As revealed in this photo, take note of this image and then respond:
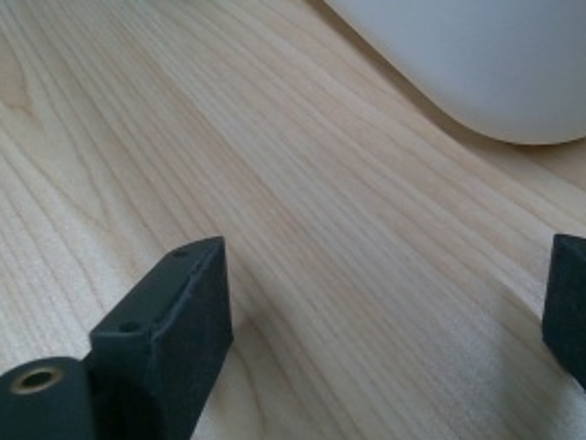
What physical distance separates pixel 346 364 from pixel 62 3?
160mm

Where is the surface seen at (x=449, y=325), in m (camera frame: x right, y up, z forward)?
(0.035, -0.023, 0.102)

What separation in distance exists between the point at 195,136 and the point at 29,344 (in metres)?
0.066

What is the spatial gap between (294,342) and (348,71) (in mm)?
86

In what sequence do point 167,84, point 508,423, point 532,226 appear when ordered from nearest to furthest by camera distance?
1. point 508,423
2. point 532,226
3. point 167,84

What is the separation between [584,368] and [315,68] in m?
0.112

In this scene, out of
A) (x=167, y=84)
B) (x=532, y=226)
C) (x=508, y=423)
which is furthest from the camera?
(x=167, y=84)

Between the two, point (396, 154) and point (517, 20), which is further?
point (396, 154)

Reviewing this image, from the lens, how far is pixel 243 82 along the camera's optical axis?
149 mm

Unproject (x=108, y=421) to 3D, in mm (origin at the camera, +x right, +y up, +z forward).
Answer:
(-23, -26, 62)

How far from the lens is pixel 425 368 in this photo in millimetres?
98

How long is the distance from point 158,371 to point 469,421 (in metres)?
0.064

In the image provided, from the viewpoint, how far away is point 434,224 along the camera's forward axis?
116 millimetres

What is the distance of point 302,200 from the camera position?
0.124 meters

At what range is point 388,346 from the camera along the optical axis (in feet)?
0.332

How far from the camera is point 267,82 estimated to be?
0.148 m

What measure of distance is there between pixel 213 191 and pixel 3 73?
0.085 m

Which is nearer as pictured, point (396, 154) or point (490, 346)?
point (490, 346)

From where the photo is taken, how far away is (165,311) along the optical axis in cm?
6.7

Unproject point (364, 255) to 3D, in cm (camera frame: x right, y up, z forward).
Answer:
(1.7, -0.9, 11.4)

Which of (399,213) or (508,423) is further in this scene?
(399,213)

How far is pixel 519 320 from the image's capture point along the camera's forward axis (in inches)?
3.98

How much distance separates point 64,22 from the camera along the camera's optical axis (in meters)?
0.172
